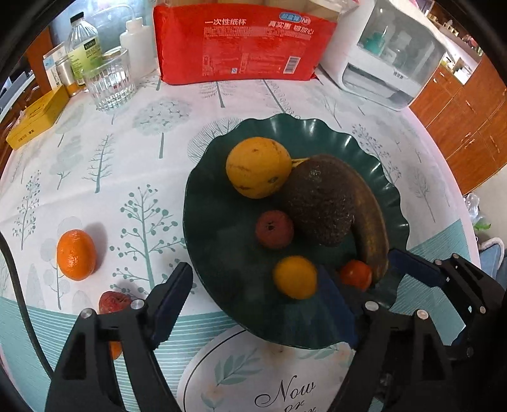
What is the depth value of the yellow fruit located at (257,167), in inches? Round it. 6 in
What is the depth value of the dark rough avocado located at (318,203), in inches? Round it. 5 in
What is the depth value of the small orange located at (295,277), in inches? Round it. 5 in
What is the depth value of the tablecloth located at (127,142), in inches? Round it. 8 in
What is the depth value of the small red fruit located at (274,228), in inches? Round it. 6 in
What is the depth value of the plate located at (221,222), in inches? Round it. 6 in
